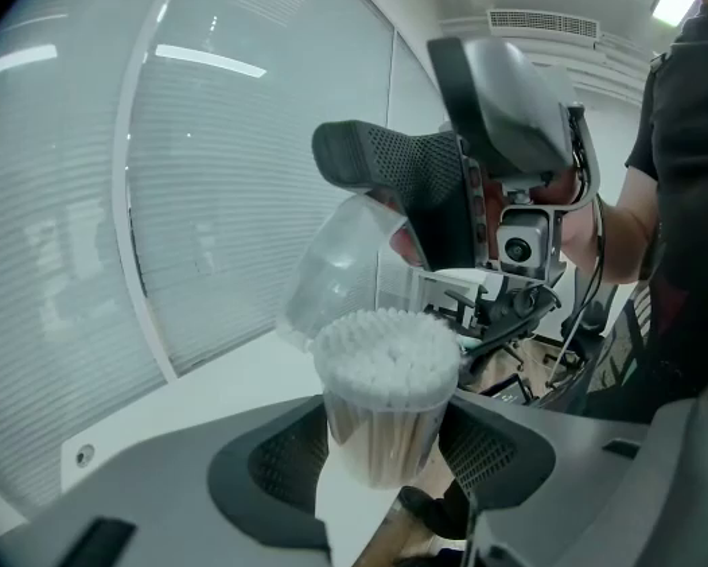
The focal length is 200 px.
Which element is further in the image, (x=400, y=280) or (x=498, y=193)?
(x=400, y=280)

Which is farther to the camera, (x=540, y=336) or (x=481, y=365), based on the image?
(x=540, y=336)

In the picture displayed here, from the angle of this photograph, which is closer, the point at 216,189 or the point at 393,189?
the point at 393,189

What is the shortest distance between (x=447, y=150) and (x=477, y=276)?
59.39 inches

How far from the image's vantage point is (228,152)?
18.36 inches

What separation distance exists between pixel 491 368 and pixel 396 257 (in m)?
1.267

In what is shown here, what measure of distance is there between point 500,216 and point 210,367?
71.4 cm

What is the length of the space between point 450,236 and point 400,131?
1.292m

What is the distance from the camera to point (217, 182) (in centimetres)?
47.2

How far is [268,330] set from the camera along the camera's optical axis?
0.703 meters

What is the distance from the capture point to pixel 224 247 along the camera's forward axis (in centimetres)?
53.3

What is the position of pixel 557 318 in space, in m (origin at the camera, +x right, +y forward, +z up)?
(2.265, 1.596, -0.360)

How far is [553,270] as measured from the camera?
95mm

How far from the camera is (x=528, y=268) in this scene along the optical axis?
105 millimetres

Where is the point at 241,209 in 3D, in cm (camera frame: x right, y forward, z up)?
(-32.5, 54.5, 21.4)

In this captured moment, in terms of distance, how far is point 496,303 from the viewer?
131.3 centimetres

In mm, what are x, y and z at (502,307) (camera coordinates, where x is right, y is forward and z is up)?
(1118, 1286, -172)

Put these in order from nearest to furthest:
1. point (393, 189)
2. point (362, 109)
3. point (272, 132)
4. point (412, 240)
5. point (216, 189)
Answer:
point (393, 189) < point (412, 240) < point (216, 189) < point (272, 132) < point (362, 109)

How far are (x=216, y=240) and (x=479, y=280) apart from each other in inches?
59.22

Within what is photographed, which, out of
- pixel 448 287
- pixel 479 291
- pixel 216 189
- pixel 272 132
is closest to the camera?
pixel 216 189

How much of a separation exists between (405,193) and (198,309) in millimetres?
620

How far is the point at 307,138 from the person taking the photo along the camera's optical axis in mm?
636

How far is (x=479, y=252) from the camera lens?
12.6 cm
